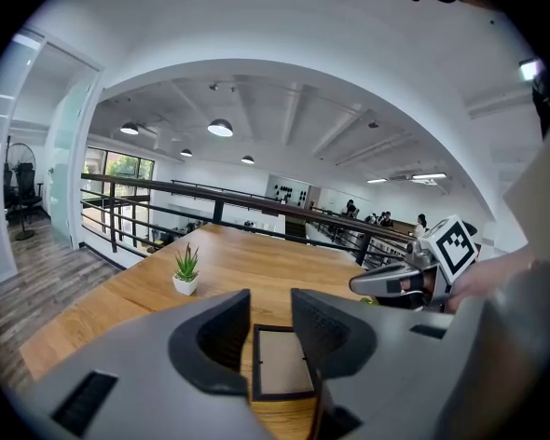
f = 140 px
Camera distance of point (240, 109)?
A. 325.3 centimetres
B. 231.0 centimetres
A
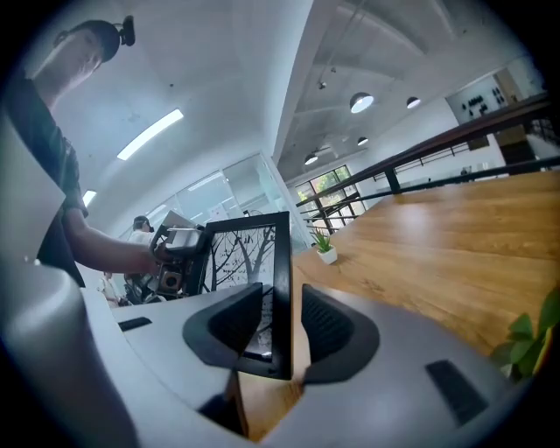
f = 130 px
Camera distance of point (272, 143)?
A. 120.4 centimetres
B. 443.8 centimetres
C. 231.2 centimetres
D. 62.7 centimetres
C
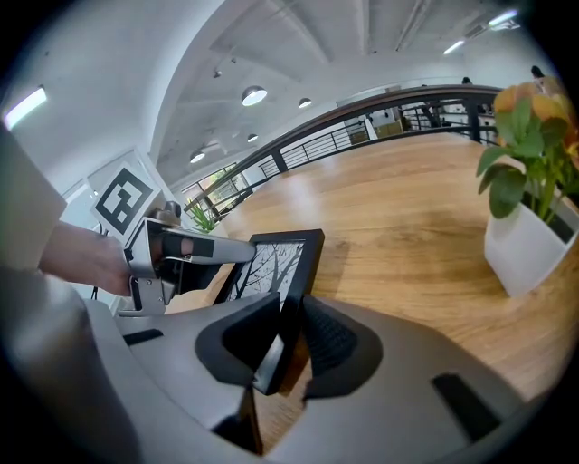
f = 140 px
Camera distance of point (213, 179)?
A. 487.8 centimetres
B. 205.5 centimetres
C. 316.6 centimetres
A
